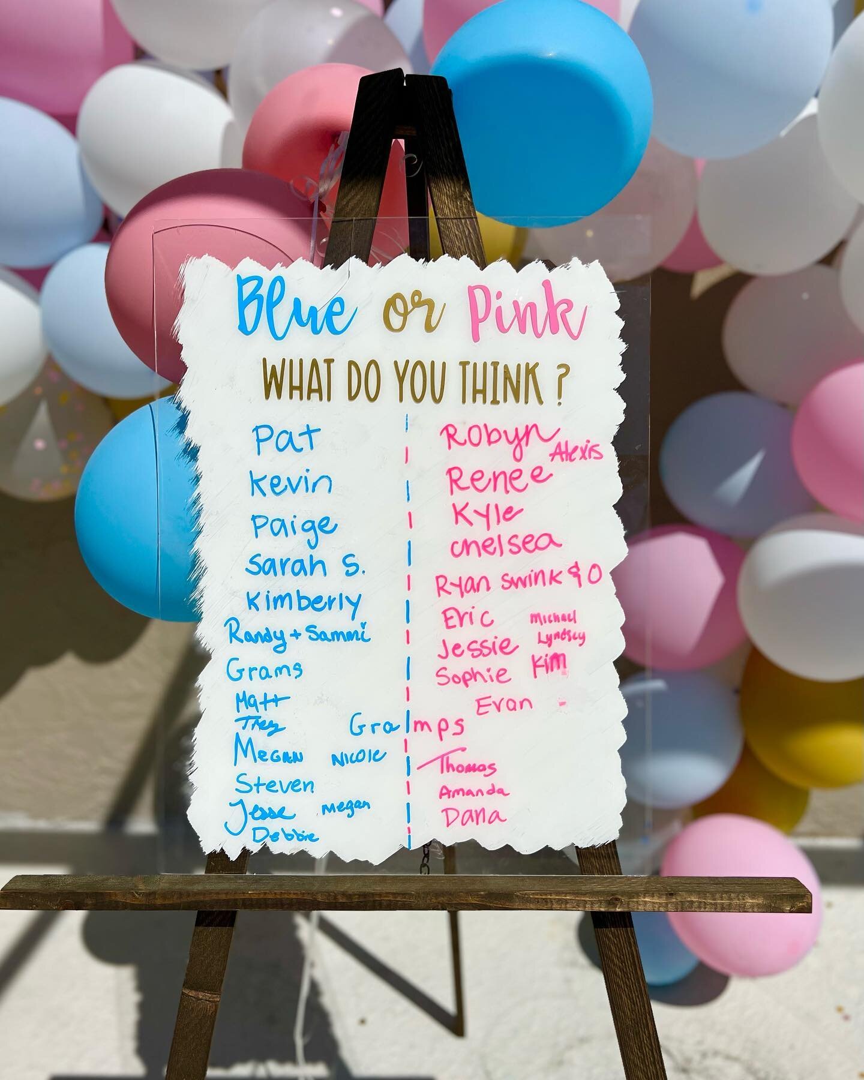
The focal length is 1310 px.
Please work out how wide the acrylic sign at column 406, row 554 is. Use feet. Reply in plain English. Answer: That'd be about 1.3 feet.
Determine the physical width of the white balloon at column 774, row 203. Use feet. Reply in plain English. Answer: I'd estimate 0.6 feet.
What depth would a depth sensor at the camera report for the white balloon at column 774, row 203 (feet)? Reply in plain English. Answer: Around 5.5 feet.
